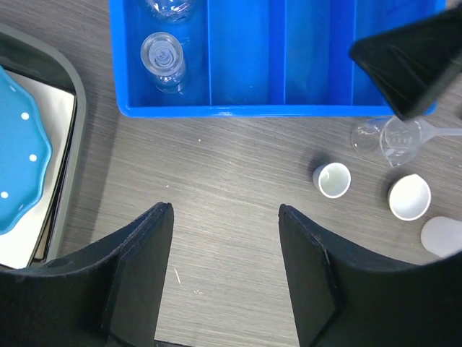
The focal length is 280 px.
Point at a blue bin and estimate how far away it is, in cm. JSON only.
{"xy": [265, 58], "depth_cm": 36.5}
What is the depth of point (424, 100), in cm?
17.4
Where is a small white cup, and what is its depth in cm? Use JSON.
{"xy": [330, 177], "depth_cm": 38.1}
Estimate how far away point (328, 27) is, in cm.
37.2
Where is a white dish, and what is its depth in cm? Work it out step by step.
Pixel: (409, 195)
Edges: (393, 214), (426, 182)
Apparent size = sqrt((426 - 393)^2 + (214 - 182)^2) = 46 px
Physical size: about 6.5 cm
Depth = focal length * physical size / apparent size = 280 * 6.5 / 46 = 39.6 cm
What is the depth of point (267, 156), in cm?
38.5
